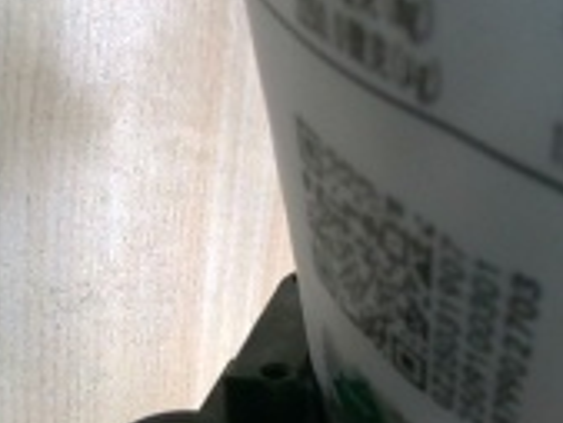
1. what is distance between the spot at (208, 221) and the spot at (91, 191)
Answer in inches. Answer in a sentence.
They're about 1.3 in apart.
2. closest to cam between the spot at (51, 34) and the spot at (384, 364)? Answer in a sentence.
The spot at (384, 364) is the nearer one.
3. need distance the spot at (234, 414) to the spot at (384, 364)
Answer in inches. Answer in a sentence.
The distance is about 0.9 in.
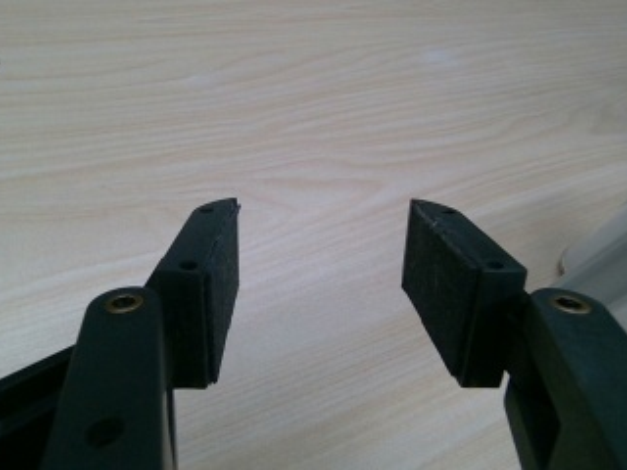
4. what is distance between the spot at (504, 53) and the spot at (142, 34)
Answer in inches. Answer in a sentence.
They're about 11.9 in apart.
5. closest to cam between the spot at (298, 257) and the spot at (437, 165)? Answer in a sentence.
The spot at (298, 257) is the nearer one.
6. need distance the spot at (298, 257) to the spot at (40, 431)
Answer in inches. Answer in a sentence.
The distance is about 5.9 in.
